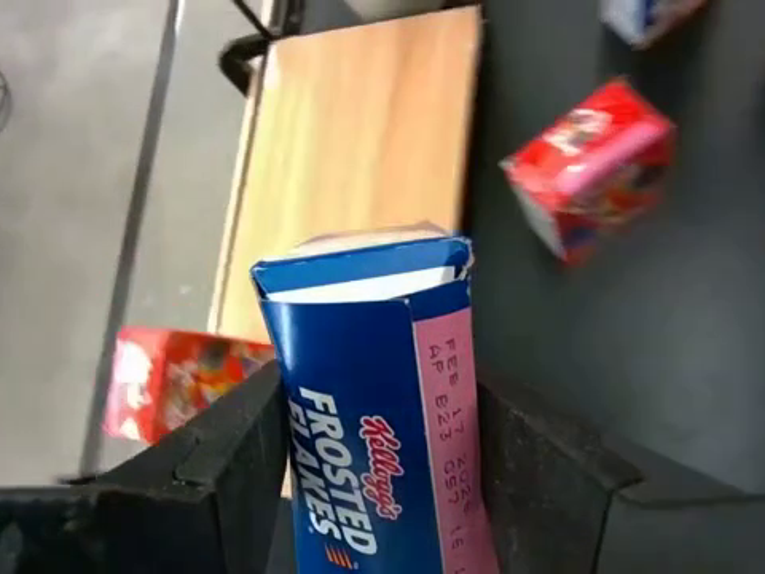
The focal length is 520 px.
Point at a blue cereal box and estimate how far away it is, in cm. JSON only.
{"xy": [365, 295], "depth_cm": 8.2}
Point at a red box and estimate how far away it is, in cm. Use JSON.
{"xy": [585, 174], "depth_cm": 27.3}
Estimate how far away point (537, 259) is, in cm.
39.2
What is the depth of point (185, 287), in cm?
165.3
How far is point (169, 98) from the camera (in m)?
1.87
